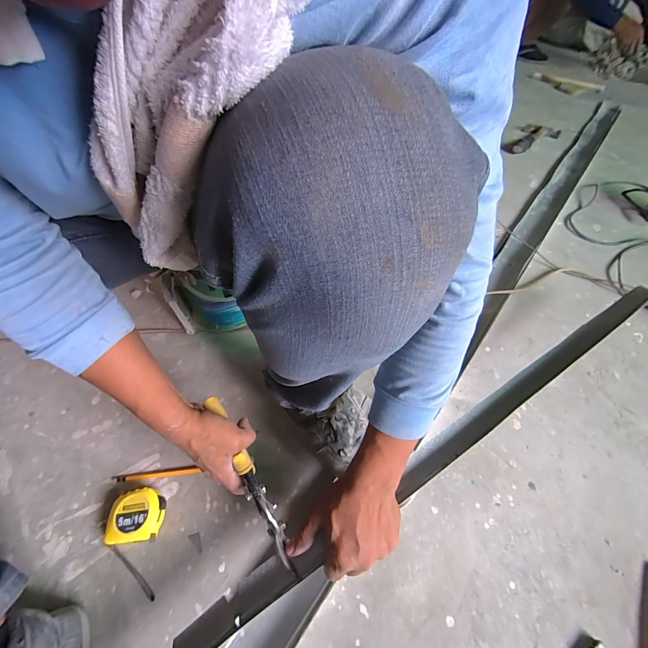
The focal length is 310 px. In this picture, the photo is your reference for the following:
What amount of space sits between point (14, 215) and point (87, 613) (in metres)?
0.497

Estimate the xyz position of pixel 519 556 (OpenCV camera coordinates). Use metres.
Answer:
(0.282, 0.336, 0.450)

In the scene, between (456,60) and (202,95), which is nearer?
(202,95)

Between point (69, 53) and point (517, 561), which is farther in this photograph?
point (517, 561)

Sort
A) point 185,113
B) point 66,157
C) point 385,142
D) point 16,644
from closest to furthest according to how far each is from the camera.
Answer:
point 385,142, point 185,113, point 66,157, point 16,644

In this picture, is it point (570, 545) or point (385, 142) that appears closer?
point (385, 142)

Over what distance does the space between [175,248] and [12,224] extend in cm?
16.4

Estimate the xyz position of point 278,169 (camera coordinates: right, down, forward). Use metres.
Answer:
(-0.016, -0.056, 0.113)

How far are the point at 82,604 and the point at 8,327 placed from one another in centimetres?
39.5

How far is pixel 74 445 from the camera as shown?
53.6 cm

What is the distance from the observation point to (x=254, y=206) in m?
0.120

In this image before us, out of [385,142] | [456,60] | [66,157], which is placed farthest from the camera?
[66,157]

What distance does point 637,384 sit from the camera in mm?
616

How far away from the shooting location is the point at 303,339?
0.607 ft

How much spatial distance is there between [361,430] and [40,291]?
1.374ft

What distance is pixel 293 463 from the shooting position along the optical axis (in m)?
0.522

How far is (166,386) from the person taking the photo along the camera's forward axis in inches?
14.34

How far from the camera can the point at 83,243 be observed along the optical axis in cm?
36.5

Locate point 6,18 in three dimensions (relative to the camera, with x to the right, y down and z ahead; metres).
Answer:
(-0.134, -0.129, 0.132)

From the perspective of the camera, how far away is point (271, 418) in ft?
1.873

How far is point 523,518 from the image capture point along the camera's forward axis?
0.478 meters

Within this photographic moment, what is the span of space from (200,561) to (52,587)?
7.70 inches

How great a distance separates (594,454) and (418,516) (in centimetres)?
33.5
